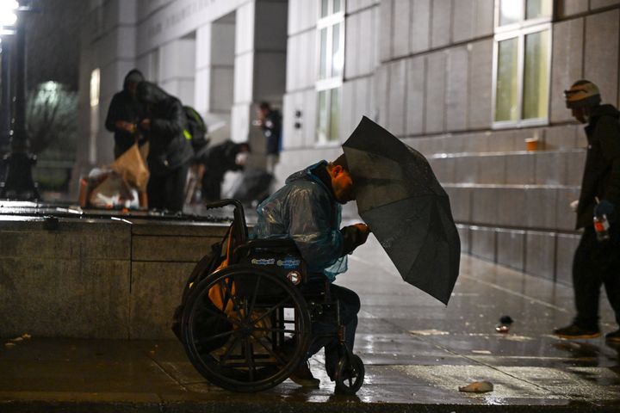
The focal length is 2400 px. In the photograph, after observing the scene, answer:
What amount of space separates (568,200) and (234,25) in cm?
4560

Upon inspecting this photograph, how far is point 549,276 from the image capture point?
28312mm

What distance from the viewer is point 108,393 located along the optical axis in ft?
42.9

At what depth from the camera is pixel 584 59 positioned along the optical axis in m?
27.8

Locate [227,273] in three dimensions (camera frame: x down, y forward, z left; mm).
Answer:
(359, 12906, 443)

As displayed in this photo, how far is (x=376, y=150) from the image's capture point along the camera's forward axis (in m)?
13.2

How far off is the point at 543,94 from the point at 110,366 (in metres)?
16.3

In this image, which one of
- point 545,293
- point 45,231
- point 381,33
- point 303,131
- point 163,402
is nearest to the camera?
point 163,402

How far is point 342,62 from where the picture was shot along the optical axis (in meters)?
50.5

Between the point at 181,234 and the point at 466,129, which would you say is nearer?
the point at 181,234

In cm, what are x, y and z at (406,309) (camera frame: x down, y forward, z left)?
(95, 2223, -90)

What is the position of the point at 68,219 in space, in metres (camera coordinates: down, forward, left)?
(0.10, 17.25, 1.74)

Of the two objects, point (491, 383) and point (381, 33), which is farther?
point (381, 33)

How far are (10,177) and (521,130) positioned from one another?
11213 millimetres

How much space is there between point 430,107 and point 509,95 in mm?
4119

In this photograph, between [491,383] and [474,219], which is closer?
[491,383]

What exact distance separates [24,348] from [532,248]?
1422 centimetres

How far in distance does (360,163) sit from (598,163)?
6518mm

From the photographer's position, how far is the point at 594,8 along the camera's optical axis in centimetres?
2753

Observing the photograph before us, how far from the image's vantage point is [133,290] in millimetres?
16797

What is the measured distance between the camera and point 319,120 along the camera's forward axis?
53.8 meters

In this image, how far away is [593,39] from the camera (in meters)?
27.4

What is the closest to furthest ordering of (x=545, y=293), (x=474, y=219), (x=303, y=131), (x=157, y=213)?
(x=157, y=213) < (x=545, y=293) < (x=474, y=219) < (x=303, y=131)
